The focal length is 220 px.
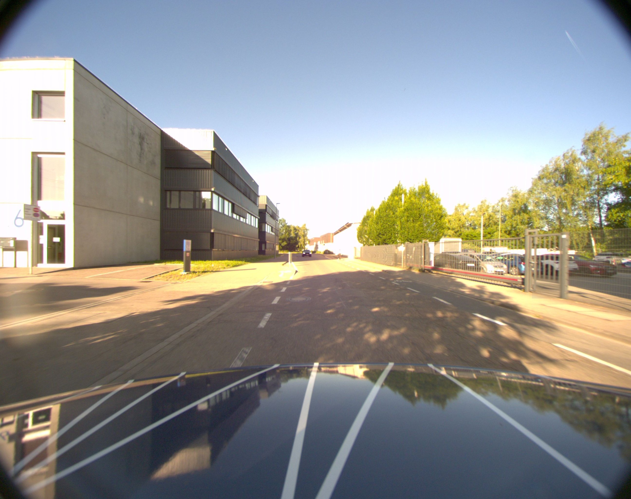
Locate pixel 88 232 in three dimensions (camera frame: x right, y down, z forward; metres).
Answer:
(-13.29, -1.11, 12.89)

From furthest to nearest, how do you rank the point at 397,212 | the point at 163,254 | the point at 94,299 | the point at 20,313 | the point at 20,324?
the point at 397,212 → the point at 163,254 → the point at 94,299 → the point at 20,313 → the point at 20,324

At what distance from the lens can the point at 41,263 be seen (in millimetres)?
12467

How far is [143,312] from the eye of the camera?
20.3 ft

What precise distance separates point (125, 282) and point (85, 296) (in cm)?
300

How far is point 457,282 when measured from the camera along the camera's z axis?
11.4m

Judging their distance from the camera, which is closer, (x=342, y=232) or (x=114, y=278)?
(x=114, y=278)

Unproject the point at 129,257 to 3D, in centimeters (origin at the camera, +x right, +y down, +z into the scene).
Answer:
(-1338, 36, 1583)

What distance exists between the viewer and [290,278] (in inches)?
521

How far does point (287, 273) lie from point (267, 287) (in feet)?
16.8

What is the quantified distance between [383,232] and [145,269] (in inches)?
764

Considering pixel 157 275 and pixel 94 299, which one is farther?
pixel 157 275

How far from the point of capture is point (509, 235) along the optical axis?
46336 millimetres

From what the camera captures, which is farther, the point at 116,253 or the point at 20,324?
the point at 116,253

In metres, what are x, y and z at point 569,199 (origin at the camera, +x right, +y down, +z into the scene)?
(38.79, -8.04, 34.06)

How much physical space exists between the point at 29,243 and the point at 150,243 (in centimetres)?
622

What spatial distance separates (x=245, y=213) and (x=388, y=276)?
20546 millimetres

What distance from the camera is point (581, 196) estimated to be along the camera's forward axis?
31.9 m

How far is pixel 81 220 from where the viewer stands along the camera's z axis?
493 inches

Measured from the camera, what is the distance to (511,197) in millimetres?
45144

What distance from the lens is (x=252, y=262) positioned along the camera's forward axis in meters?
23.6

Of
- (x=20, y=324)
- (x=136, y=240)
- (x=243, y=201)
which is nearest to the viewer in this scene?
(x=20, y=324)

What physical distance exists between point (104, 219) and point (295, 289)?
13663mm
